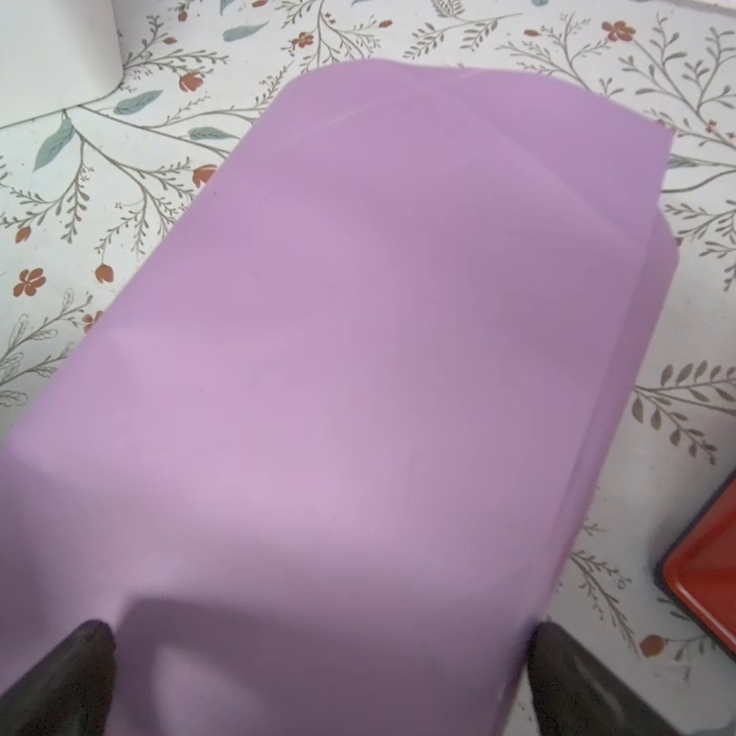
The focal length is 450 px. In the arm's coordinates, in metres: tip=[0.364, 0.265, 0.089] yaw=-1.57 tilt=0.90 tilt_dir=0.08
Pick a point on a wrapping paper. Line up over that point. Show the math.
Wrapping paper: at (293, 479)
Where the gripper would land: (324, 651)
Gap right in the picture ≈ -0.007 m
Gap up in the picture ≈ 0.032 m
Picture right, in the arm's axes = (cos(yaw), sin(yaw)) = (cos(-1.57), sin(-1.57)) = (0.001, -1.000)
Picture up, in the arm's axes = (-sin(yaw), cos(yaw)) = (1.000, 0.001)
Move = gap right × picture right + gap up × picture up = -0.007 × (0.001, -1.000) + 0.032 × (1.000, 0.001) = (0.032, 0.007) m
Goal = tip + move = (0.364, 0.265) + (0.032, 0.007) = (0.396, 0.272) m
Length of the move = √(0.032² + 0.007²) = 0.033 m
Lined up before moving (within 0.02 m)? 0.033 ≥ 0.02, so no
